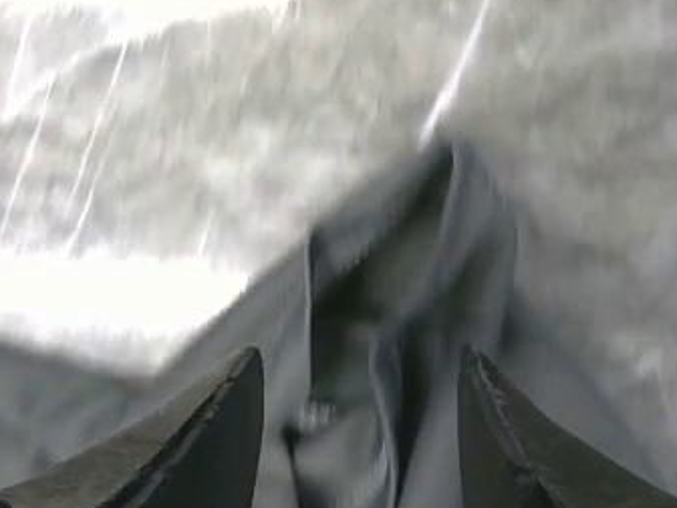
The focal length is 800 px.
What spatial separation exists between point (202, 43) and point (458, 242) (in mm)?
83

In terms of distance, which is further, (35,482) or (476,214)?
(476,214)

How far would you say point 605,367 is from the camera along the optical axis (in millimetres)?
213

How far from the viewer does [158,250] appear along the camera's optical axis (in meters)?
0.220

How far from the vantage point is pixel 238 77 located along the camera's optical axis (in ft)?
0.675

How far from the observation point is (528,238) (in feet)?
0.679

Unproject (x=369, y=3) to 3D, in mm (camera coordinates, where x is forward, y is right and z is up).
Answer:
(198, 8, 62)

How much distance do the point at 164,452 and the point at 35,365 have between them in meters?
0.153

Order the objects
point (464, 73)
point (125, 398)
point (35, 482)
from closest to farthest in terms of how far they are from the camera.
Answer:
point (35, 482), point (464, 73), point (125, 398)

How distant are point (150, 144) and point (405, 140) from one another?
6.7 cm

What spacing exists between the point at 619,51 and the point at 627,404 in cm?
9.5

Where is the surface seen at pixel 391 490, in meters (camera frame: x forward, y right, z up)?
(0.209, 0.014, -0.063)

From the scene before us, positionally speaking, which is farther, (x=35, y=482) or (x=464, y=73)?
(x=464, y=73)

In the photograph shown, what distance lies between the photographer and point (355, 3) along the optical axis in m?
0.198

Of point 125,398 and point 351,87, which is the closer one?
point 351,87

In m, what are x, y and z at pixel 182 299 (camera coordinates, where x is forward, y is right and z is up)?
(0.222, -0.043, -0.013)

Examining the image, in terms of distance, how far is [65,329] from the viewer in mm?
228

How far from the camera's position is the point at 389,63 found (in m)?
0.201

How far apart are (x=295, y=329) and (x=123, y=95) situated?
0.075 m

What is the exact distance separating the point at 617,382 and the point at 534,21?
0.099 m

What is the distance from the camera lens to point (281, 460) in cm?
21.9

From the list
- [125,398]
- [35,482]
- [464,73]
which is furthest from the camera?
[125,398]

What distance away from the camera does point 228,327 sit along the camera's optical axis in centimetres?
22.0
